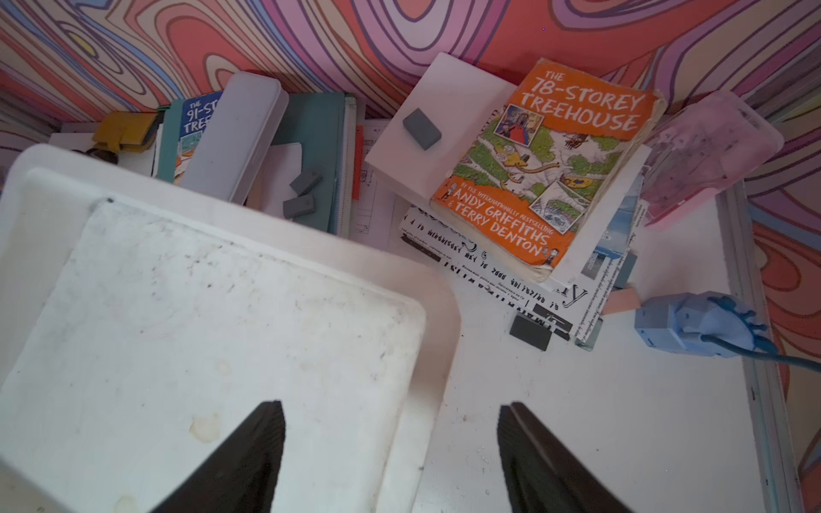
Operator: Lateral offset, tool tip to the orange book @ (551, 148)? Tell me briefly.
Robot: About 15.3cm right.
Operator: To get the orange book @ (551, 148) straight ahead of the gripper, up or down in its camera view? Tell me briefly.
Robot: The gripper should go up.
Operator: Along the gripper's pointing direction, how far is the fingertip plane from the orange book @ (551, 148)? Tell me briefly.
Robot: 24.0cm forward.
